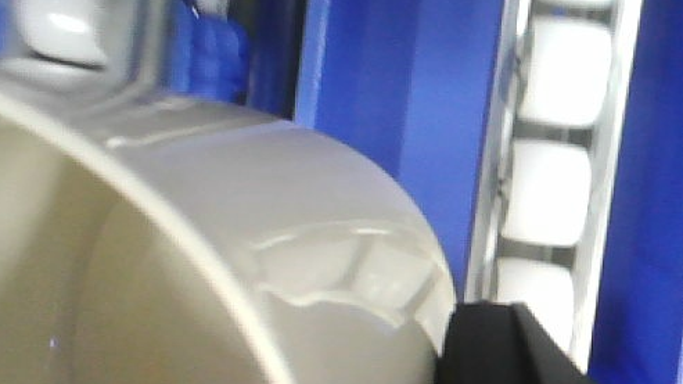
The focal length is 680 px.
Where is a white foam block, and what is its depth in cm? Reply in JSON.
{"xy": [571, 58], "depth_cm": 20.6}
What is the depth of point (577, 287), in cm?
22.5
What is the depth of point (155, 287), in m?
0.16
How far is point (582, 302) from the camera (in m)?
0.23
